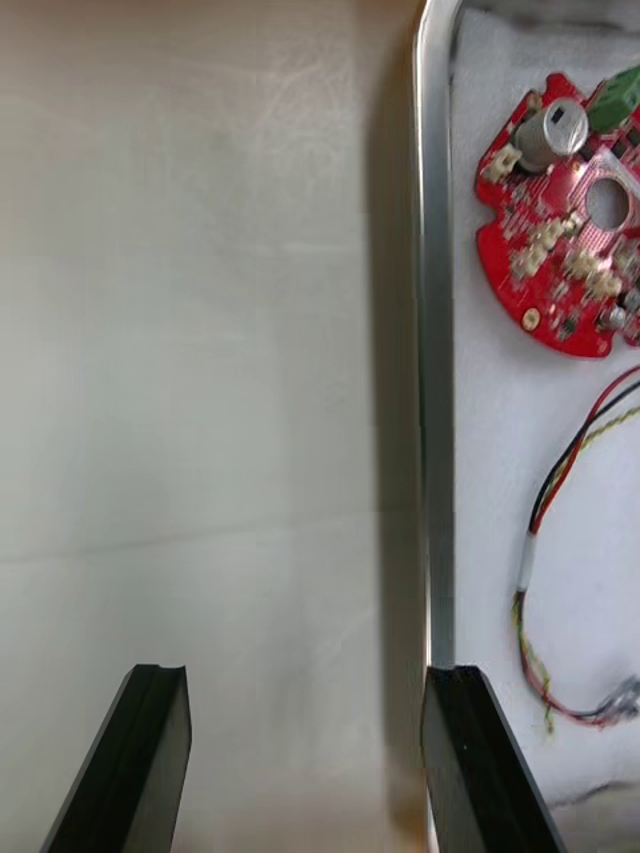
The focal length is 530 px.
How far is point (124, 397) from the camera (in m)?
0.169
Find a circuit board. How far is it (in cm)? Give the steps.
Pixel: (546, 249)
Endpoints: (557, 73), (557, 349)
Apparent span = 349 − 73 = 276 px
Real span ≈ 9.3 cm
Distance from the camera = focal length × real span ÷ apparent span = 530 × 9.3 ÷ 276 = 17.9 cm
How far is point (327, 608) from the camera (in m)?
0.201
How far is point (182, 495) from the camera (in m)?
0.180
